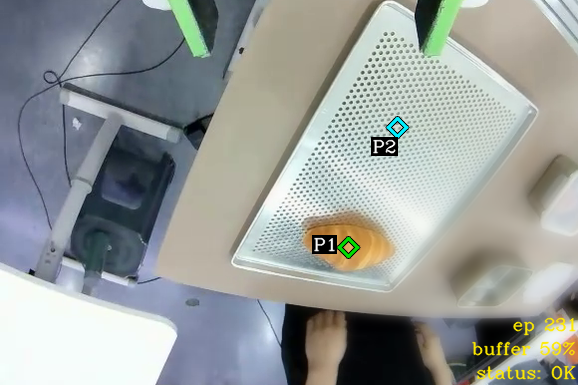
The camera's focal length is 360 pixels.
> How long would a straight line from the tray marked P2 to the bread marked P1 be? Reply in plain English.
The distance from the tray marked P2 to the bread marked P1 is 176 mm.
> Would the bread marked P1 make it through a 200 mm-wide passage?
yes
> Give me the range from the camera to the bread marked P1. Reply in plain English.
The estimated depth of the bread marked P1 from the camera is 477 mm.
